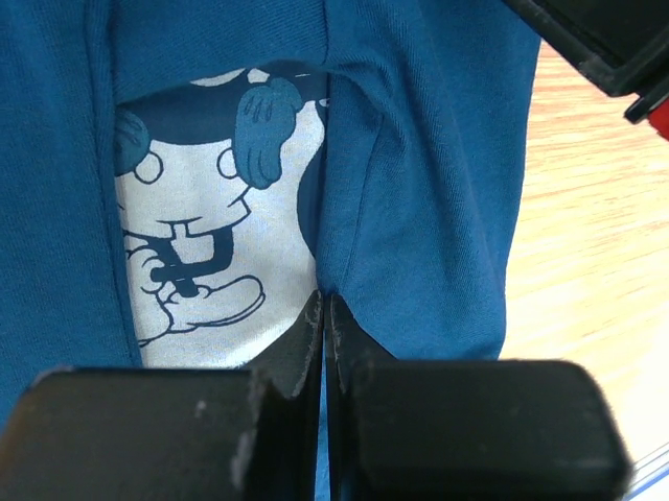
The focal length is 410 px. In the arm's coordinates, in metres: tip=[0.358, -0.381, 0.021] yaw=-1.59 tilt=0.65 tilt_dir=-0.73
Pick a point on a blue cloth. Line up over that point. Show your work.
Blue cloth: pixel (431, 75)
Going straight down, the gripper lands at: (326, 303)
Offset right in the picture ≈ 0.029 m
Offset up in the picture ≈ 0.077 m
Picture right, in the arm's axes = (cos(yaw), sin(yaw)) = (cos(-1.59), sin(-1.59)) = (-0.019, -1.000)
Picture up, in the arm's axes = (-sin(yaw), cos(yaw)) = (1.000, -0.019)
Move = offset right * picture right + offset up * picture up = 0.029 * (-0.019, -1.000) + 0.077 * (1.000, -0.019) = (0.076, -0.030) m
Target = tip + move = (0.358, -0.381) + (0.076, -0.030) = (0.434, -0.411) m
Length of the move = sqrt(0.076^2 + (-0.030)^2) = 0.082 m
Lined up already (within 0.02 m)? 0.082 >= 0.02, so no
